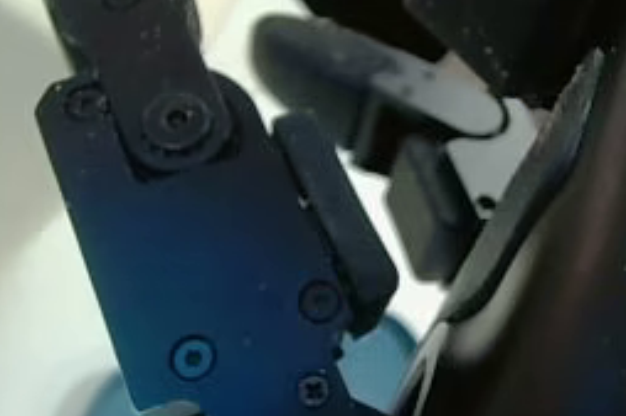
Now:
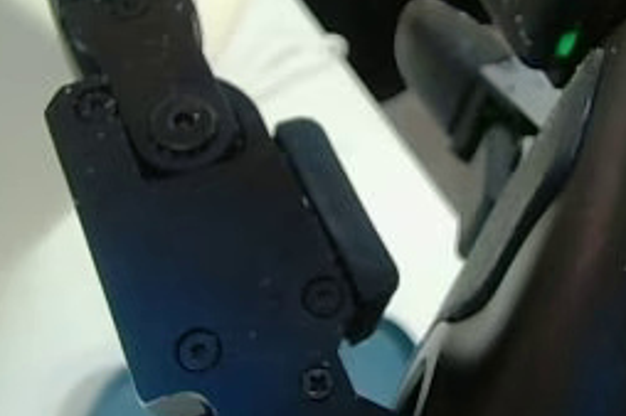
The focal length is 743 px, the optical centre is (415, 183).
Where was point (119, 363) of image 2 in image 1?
[113, 368]
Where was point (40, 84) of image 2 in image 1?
[22, 81]
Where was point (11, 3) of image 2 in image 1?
out of view
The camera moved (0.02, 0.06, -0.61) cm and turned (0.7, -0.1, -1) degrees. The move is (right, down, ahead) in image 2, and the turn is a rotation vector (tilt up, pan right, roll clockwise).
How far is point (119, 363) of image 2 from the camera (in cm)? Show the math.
Same point in image 1: (113, 368)
Lens distortion: small
With the camera's turn undone = (113, 368) rotated by (-0.7, 0.1, 1) degrees = (110, 372)
Shift in x = 110 - 119 = -9 px, too small to triangulate
Depth by eye: about 31.6 cm
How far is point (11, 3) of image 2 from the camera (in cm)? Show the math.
Same point in image 1: out of view, so can't triangulate
Depth by eye: about 15.6 cm
